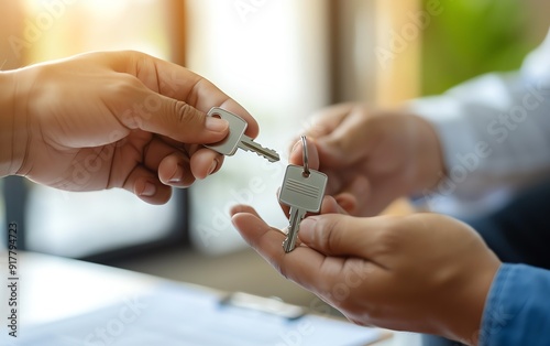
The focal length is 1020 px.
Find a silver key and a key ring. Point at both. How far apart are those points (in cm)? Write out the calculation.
Silver key: at (300, 196), depth ≈ 59.4 cm
Key ring: at (305, 157), depth ≈ 62.3 cm
Difference across the image ≈ 2.4 cm
Depth difference = 62.3 − 59.4 = 2.9 cm
Straight-line distance = √(difference across the image² + depth difference²) = √(2.4² + 2.9²) = 3.8 cm
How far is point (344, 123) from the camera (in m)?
0.841
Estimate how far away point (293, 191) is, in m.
0.595
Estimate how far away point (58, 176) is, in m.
0.609
